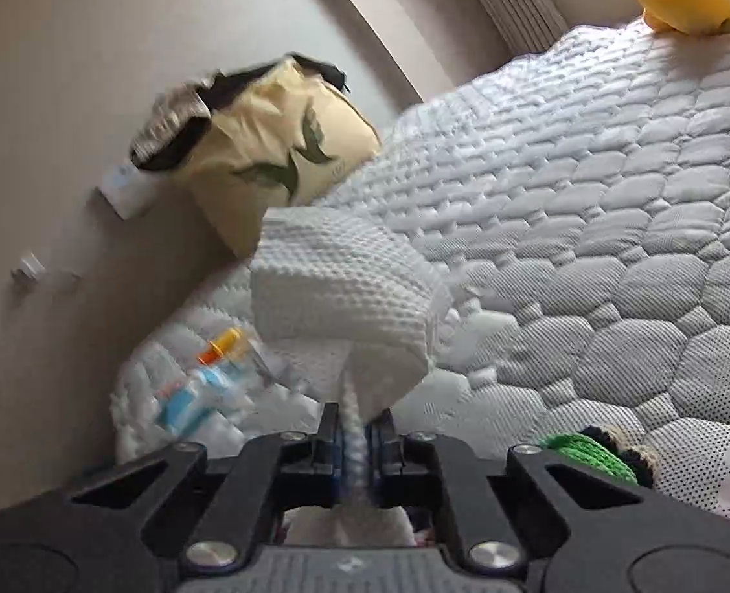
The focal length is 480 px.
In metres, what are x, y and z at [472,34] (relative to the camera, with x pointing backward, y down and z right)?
(-2.034, -1.252, 0.521)

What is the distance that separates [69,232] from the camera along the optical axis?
1.275 m

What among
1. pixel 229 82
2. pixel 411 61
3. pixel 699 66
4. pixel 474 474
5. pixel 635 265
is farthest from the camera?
pixel 411 61

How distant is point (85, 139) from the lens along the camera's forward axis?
1276 mm

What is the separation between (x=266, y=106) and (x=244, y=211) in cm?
27.5

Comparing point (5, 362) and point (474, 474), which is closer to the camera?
point (474, 474)

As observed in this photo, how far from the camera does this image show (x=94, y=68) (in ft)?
4.142

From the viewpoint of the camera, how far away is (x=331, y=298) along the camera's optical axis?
0.136 meters

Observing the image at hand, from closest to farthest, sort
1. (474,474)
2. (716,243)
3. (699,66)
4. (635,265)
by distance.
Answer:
(474,474), (716,243), (635,265), (699,66)

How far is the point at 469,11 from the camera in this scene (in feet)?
6.568

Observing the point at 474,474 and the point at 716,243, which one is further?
the point at 716,243

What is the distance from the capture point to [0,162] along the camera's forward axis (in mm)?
1138

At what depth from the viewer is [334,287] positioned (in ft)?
0.444

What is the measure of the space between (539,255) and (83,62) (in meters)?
1.524

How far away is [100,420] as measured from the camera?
4.398 feet

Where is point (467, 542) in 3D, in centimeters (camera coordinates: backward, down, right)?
(-5.8, 3.3, 1.4)

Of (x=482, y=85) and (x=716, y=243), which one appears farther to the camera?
(x=482, y=85)

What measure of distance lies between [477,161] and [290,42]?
1.197m

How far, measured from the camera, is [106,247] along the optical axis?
1336mm

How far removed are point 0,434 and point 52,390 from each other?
252mm

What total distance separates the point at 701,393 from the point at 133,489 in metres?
0.269

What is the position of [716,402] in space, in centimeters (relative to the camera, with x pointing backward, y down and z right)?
(-20.5, 5.7, 18.9)

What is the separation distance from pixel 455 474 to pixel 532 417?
0.230m
